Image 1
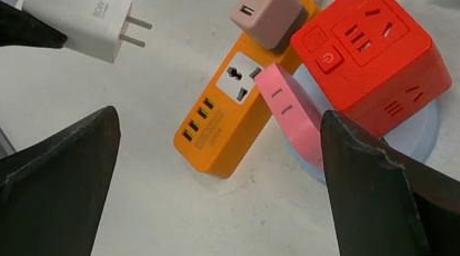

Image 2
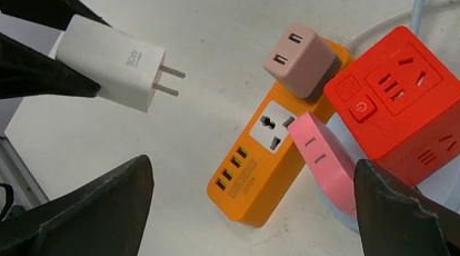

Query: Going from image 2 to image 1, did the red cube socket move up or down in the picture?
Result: up
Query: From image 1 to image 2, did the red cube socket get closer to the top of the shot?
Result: no
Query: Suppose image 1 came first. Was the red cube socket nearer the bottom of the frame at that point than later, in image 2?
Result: no
